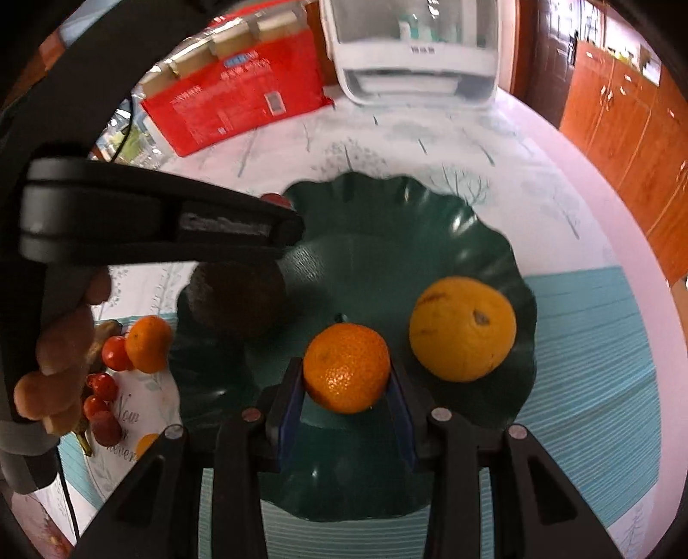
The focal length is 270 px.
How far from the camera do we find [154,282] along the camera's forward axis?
0.727 feet

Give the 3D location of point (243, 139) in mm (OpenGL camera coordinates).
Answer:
(-160, 247, -340)

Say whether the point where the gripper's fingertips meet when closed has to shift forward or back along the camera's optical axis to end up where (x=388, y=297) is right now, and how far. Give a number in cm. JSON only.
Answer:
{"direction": "forward", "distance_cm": 3.6}

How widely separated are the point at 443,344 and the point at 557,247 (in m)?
0.171

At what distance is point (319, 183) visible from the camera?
0.207 m

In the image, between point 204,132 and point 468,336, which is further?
point 204,132

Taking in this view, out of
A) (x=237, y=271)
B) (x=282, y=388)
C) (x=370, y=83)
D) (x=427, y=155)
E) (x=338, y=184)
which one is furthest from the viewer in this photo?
(x=370, y=83)

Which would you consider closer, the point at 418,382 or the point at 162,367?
the point at 418,382

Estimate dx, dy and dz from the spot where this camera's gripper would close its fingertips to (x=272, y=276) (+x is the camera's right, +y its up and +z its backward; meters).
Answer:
(-0.041, 0.047, -0.012)

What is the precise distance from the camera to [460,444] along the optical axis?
2.34 inches

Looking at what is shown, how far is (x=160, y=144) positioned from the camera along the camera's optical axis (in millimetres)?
363

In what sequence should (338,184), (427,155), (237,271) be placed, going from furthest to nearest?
(427,155) > (338,184) > (237,271)

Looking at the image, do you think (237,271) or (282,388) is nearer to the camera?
(282,388)

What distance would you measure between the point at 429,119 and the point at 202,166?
1.115 feet

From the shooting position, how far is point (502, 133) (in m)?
0.264

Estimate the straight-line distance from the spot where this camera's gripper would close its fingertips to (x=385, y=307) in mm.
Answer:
50

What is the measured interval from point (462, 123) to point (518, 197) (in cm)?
16.4

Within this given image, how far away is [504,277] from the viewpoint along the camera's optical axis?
143 millimetres

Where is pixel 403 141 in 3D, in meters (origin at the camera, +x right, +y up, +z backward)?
(0.069, 0.181, -0.266)

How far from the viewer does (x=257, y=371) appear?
0.156 meters

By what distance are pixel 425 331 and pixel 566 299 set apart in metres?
0.141

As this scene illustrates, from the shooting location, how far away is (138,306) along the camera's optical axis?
0.211m

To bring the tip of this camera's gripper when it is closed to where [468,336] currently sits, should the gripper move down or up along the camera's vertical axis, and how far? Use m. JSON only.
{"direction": "up", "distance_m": 0.019}

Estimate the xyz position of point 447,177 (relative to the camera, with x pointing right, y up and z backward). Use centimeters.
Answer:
(10.1, 11.6, -22.6)

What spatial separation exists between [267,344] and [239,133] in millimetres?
377

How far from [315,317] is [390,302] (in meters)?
0.049

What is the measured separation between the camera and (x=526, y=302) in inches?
5.04
